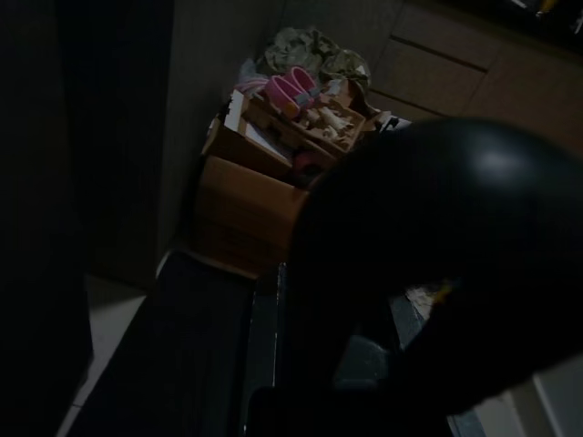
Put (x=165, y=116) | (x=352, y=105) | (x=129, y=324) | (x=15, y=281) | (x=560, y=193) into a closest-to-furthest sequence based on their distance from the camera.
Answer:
(x=560, y=193), (x=15, y=281), (x=165, y=116), (x=129, y=324), (x=352, y=105)

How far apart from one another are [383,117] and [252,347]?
1.274m

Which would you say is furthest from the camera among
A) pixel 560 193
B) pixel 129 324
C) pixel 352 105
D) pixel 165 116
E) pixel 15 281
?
pixel 352 105

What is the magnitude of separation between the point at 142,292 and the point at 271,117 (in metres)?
0.530

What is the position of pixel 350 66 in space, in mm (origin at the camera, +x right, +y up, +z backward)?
(213, 562, -1391)

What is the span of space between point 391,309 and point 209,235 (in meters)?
0.932

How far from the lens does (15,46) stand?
0.299 m

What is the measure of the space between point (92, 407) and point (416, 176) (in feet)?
2.804

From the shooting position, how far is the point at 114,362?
2.548 feet

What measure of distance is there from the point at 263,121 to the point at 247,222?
0.820 feet

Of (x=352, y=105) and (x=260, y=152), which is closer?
(x=260, y=152)

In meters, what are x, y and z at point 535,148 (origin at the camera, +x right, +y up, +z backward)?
(0.029, 0.008, -0.045)

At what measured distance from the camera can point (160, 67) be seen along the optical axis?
0.567 metres

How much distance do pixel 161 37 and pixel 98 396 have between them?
2.179 ft

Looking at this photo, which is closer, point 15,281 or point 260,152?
point 15,281

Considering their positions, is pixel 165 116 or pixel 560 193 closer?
pixel 560 193

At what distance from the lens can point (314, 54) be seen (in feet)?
4.295

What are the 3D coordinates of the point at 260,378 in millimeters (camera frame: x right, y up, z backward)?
(-6, -29, -66)

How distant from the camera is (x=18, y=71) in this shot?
1.015ft

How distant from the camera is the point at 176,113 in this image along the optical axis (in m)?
0.664

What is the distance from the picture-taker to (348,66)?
4.566 ft

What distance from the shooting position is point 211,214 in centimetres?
93.2

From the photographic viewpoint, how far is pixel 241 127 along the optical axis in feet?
2.888
